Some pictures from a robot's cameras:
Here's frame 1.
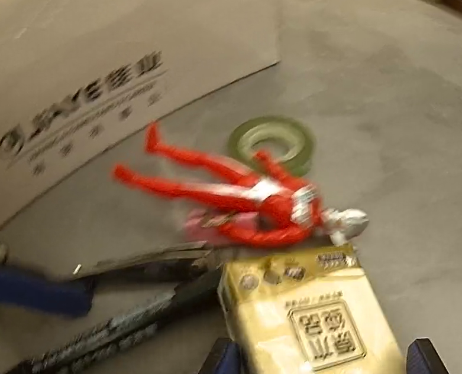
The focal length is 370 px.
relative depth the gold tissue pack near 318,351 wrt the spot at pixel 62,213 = -9.4 centimeters
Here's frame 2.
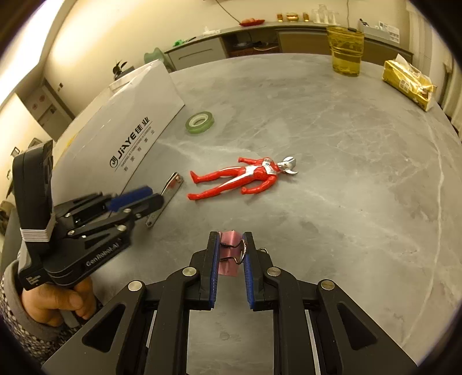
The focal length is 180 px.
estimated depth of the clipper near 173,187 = 22.0 centimeters
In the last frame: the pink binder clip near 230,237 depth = 12.1 centimeters
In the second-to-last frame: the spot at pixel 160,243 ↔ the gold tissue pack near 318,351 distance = 9.9 centimeters
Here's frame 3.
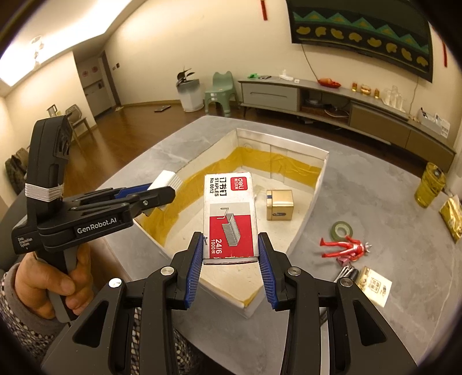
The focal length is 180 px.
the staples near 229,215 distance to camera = 12.5 centimeters
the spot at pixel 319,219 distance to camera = 34.0 centimeters
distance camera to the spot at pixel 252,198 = 13.0 centimeters
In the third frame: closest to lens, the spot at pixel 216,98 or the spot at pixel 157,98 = The spot at pixel 216,98
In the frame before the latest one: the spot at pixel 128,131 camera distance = 23.7 centimeters
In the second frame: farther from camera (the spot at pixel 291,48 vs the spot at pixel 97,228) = The spot at pixel 291,48
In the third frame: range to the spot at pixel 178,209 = 34.7 centimeters
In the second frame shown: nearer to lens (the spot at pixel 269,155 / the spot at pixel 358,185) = The spot at pixel 358,185
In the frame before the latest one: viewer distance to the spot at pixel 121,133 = 22.6 centimeters
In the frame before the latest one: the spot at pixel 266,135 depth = 22.5 centimeters
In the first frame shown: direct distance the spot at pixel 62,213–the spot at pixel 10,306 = 6.1 centimeters
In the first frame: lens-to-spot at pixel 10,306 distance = 16.3 centimeters
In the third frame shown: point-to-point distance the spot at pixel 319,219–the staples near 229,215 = 29.0 centimeters
